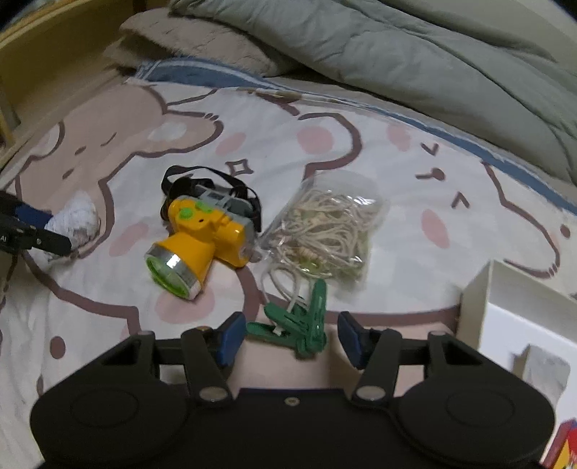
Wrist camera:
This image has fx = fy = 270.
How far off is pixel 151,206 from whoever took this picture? 256 mm
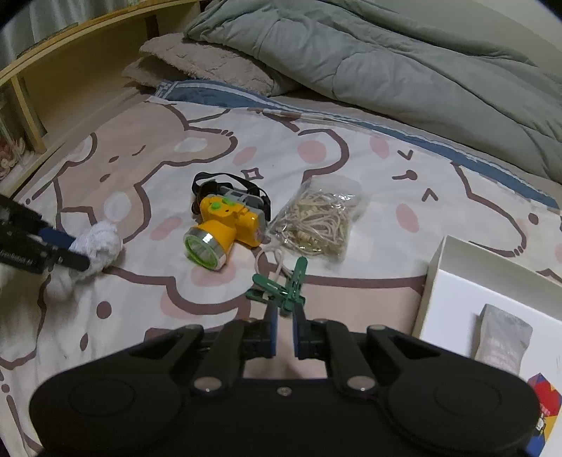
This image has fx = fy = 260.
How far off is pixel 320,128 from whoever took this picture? 389 mm
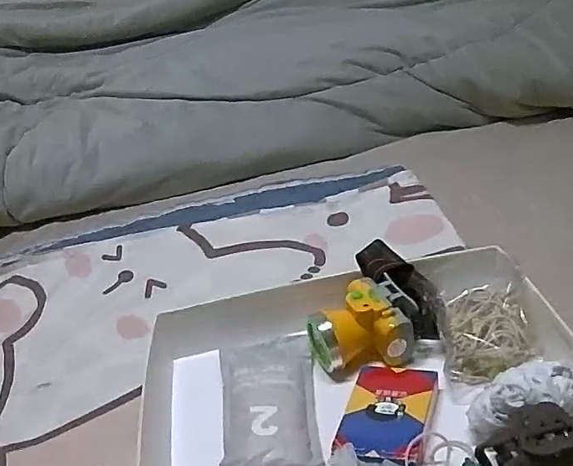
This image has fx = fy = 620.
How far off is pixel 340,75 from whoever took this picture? 910 mm
